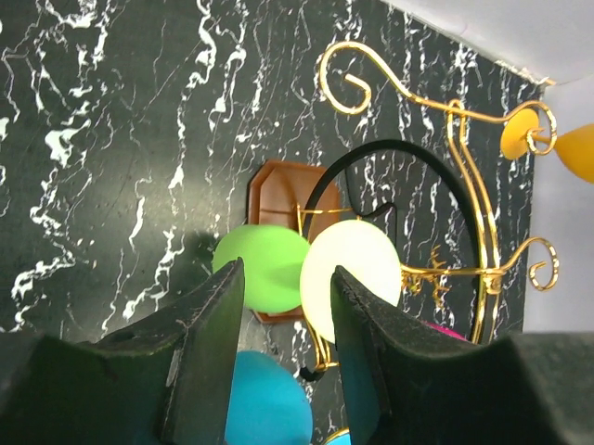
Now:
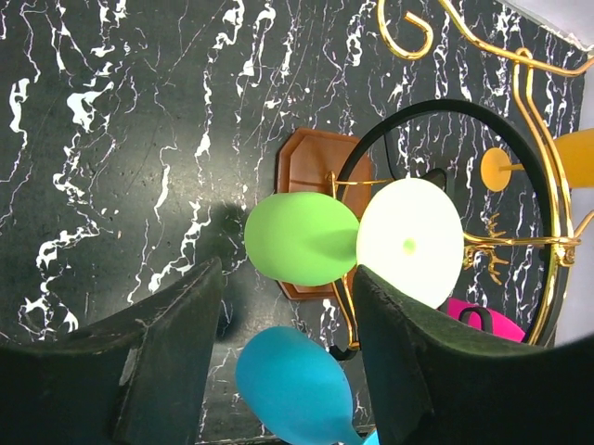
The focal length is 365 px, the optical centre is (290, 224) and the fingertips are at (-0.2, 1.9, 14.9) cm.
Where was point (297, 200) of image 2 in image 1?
[261, 233]
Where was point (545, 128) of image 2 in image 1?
[475, 169]
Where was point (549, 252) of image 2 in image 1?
[479, 282]
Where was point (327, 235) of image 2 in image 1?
[287, 267]
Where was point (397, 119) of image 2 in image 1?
[355, 155]
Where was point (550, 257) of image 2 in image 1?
[480, 286]
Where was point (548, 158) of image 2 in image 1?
[476, 195]
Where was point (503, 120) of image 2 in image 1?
[443, 164]
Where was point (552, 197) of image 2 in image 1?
[479, 232]
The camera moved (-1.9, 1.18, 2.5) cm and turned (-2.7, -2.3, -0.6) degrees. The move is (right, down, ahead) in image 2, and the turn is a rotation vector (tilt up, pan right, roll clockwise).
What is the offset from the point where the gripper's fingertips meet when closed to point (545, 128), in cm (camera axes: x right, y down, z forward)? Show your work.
Same point in image 1: (475, 169)
Lens distortion: small
Corrected for the turn = (475, 169) rotated by (2.7, 2.3, 0.6) degrees = (496, 152)
Disparity in x = 496 − 545 = -49 px
Pixels from centre = 496 − 290 = 206 px
Depth = (focal length × move right − pixels from centre × move ahead) / disparity = (365 × (-1.9) − 206 × 2.5) / (-49) = (-693.5 − 515) / (-49) = -1208.5 / (-49) = 24.7 cm
Right of the camera ≈ 17.6 cm
Down from the camera ≈ -6.7 cm
Offset = (right, down, depth) − fingertips = (17.6, -6.7, 24.7) − (-0.2, 1.9, 14.9) = (17.8, -8.6, 9.8) cm
Between the fingers? no
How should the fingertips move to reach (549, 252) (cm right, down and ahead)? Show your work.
Same point in image 1: (479, 282)
Lens distortion: small
Corrected for the turn = (479, 282) rotated by (2.7, 2.3, 0.6) degrees = (496, 268)
Disparity in x = 496 − 549 = -53 px
Pixels from centre = 496 − 290 = 206 px
Depth = (focal length × move right − pixels from centre × move ahead) / disparity = (365 × (-1.9) − 206 × 2.5) / (-53) = (-693.5 − 515) / (-53) = -1208.5 / (-53) = 22.8 cm
Right of the camera ≈ 16.5 cm
Down from the camera ≈ 1.8 cm
Offset = (right, down, depth) − fingertips = (16.5, 1.8, 22.8) − (-0.2, 1.9, 14.9) = (16.7, -0.1, 7.9) cm
Between the fingers? no
